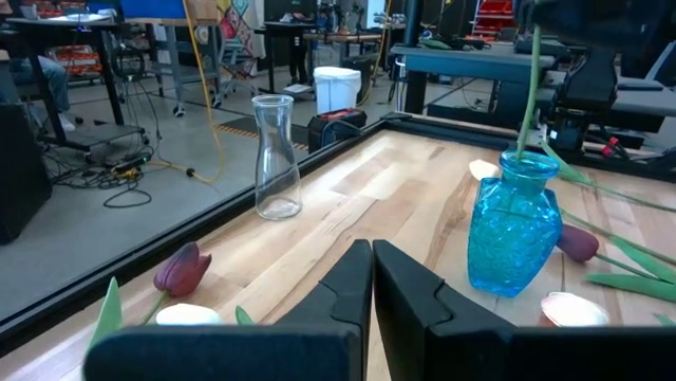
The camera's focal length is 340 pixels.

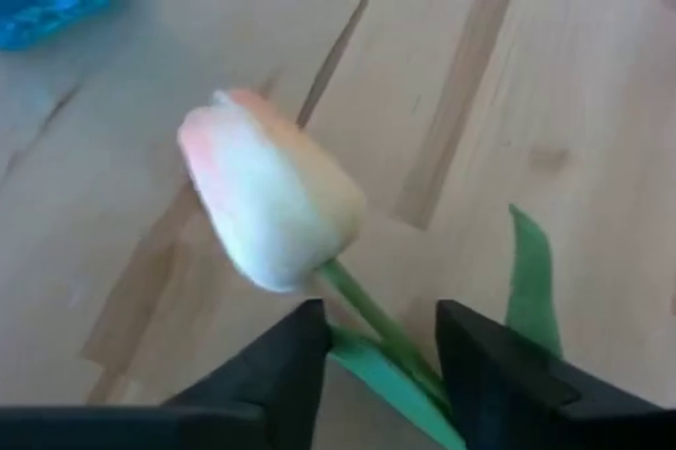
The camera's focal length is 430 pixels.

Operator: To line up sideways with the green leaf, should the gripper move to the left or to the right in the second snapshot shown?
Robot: right
